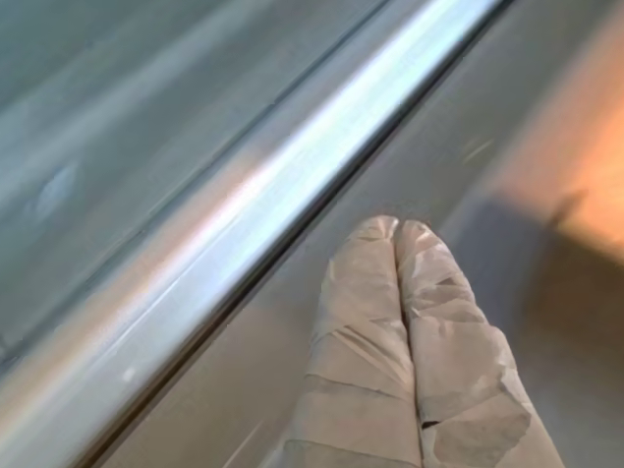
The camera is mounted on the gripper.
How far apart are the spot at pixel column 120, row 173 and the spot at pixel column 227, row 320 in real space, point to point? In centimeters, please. 8.4
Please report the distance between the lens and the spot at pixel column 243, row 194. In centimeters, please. 31.3
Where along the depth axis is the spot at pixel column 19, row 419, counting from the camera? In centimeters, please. 24.0
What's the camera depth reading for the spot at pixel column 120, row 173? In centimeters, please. 29.8
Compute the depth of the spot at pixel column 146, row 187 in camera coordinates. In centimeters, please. 29.8
